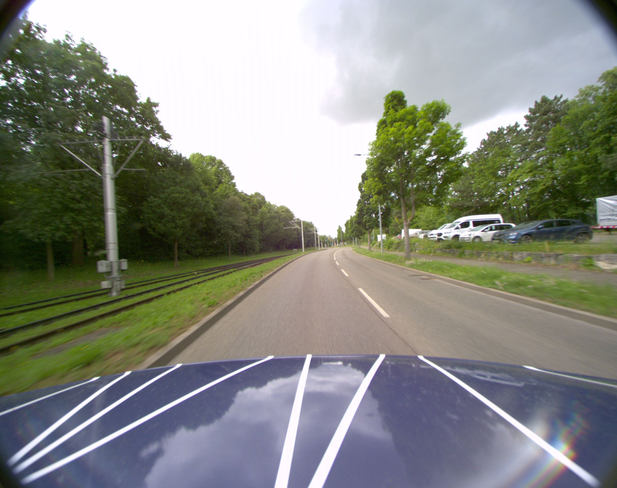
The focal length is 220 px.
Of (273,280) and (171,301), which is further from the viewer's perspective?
(273,280)

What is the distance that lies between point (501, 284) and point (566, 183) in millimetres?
29912

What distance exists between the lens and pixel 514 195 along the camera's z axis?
2973cm

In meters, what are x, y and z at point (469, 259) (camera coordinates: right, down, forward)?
(9.71, 0.80, 13.18)

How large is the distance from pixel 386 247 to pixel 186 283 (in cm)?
2753

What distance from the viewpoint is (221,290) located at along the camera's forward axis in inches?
315

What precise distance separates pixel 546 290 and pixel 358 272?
8052 millimetres

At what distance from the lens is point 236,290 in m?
7.45

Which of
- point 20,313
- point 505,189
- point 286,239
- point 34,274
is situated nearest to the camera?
point 20,313

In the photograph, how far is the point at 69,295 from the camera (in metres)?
11.1

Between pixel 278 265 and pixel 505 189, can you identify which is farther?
pixel 505 189

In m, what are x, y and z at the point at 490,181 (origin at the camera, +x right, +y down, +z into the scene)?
(24.47, -8.76, 29.27)

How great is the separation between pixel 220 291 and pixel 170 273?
14614 mm

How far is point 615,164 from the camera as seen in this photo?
15.5 m

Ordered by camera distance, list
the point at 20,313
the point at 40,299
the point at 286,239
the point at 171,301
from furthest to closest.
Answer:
the point at 286,239
the point at 40,299
the point at 20,313
the point at 171,301

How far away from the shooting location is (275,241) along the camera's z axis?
168 ft

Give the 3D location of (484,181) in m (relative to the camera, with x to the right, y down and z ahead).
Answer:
(24.01, -8.91, 29.85)

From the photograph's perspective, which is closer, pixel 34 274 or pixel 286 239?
pixel 34 274

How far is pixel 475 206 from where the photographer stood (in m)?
33.7

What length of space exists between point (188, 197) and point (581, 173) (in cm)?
3726

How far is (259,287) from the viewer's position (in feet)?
27.5

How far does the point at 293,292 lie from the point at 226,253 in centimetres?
3541

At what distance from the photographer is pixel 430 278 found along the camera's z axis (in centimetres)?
909
